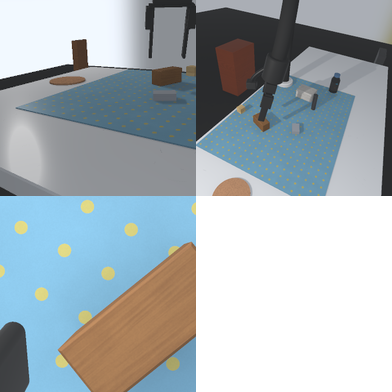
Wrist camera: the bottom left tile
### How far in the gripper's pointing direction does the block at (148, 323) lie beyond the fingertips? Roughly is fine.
3 cm

